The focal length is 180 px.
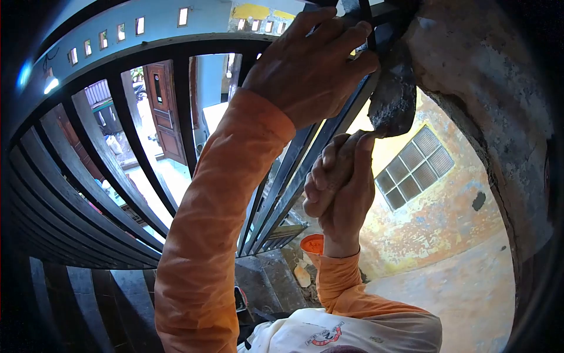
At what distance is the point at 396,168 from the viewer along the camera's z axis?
1332 millimetres

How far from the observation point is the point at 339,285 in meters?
0.305

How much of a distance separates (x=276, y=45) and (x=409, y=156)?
1462mm

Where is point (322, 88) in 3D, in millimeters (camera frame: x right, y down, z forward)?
(32, -77, 136)

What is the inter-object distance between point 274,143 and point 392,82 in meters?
0.199

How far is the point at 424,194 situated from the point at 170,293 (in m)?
1.563

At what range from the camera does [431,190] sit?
103.2 cm

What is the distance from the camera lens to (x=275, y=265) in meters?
1.578

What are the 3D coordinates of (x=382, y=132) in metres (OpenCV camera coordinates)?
(0.140, -0.068, 0.221)

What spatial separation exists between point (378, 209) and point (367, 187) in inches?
64.33

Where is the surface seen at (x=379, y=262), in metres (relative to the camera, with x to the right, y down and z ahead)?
(1.060, 0.900, 1.648)

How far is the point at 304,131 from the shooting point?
0.309 metres

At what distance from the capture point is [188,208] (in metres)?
0.153

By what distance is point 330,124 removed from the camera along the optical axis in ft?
1.096

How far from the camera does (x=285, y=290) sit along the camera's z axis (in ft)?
4.788

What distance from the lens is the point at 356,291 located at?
29.0cm

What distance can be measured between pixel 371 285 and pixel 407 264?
0.539 m
